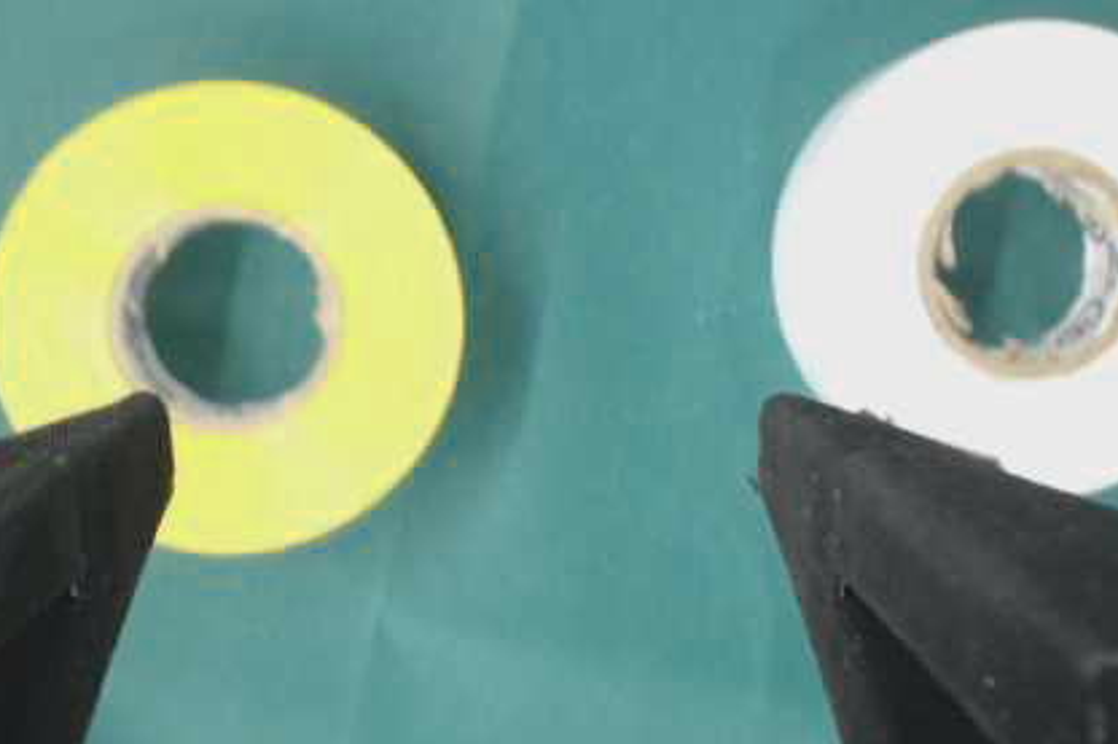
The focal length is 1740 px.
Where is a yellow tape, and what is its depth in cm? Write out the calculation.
Position in the image: (181, 157)
Opposite edges: (43, 160), (418, 457)
Size in the image = √((418 − 43)² + (457 − 160)²) = 478 px
Actual size ≈ 7.4 cm
Distance from the camera = focal length × actual size ÷ size in the image = 1740 × 7.4 ÷ 478 = 26.9 cm
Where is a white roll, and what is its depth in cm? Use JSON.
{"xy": [1057, 103], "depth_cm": 27.1}
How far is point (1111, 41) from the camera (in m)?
0.270
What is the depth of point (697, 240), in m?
0.289
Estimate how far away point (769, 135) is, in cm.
28.8
